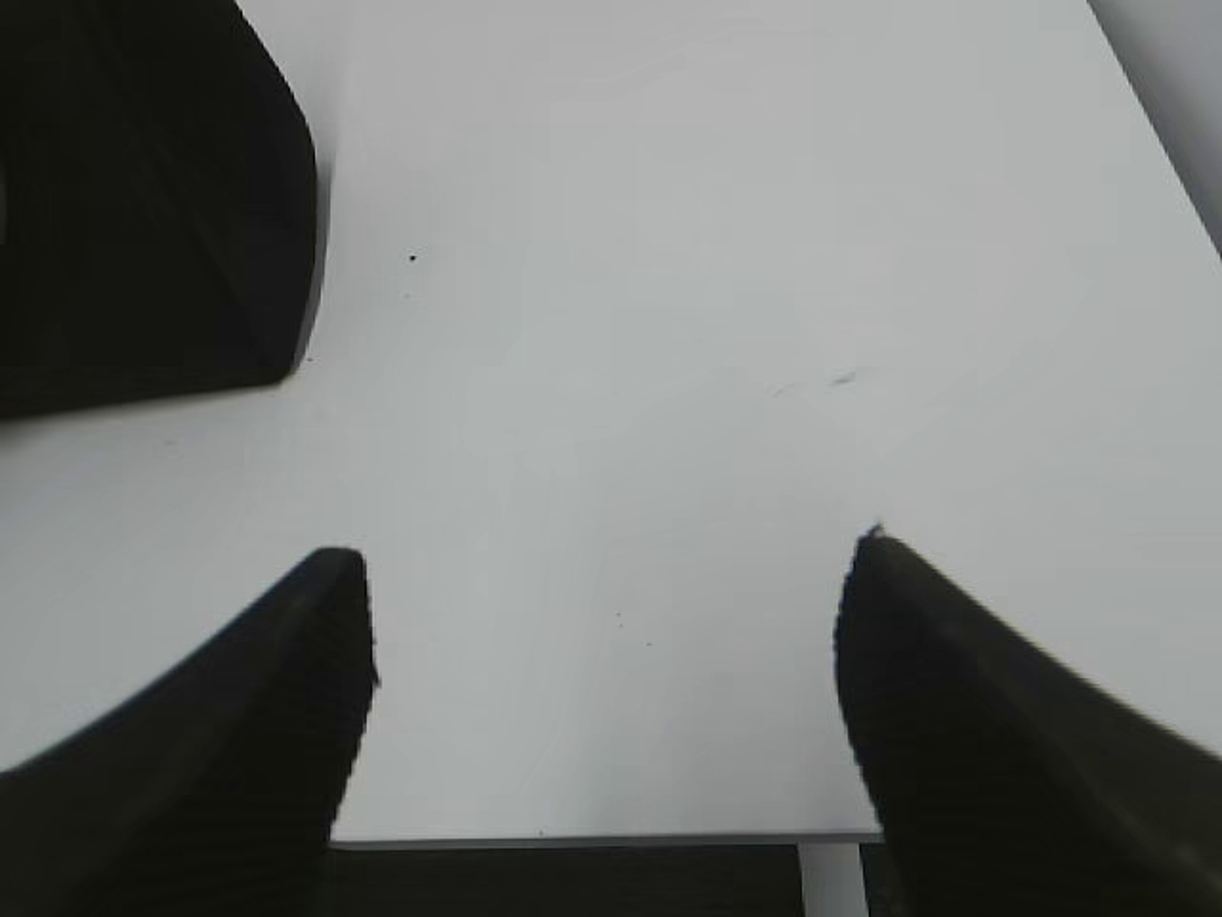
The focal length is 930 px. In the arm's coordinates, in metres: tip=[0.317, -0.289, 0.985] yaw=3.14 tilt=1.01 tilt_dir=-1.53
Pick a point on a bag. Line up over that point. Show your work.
Bag: at (134, 191)
Where the gripper would land: (649, 872)
Error right in the image ≈ -0.178 m
Error up in the image ≈ 0.222 m
Image right, in the arm's axes = (cos(yaw), sin(yaw)) = (cos(3.14), sin(3.14)) = (-1.000, 0.002)
Image up, in the arm's axes = (-sin(yaw), cos(yaw)) = (-0.002, -1.000)
Move = error right × image right + error up × image up = -0.178 × (-1.000, 0.002) + 0.222 × (-0.002, -1.000) = (0.178, -0.222) m
Goal = tip + move = (0.317, -0.289) + (0.178, -0.222) = (0.495, -0.511) m
Length of the move = √(0.178² + (-0.222)²) = 0.285 m
Lined up already (within 0.02 m)? 0.285 ≥ 0.02, so no
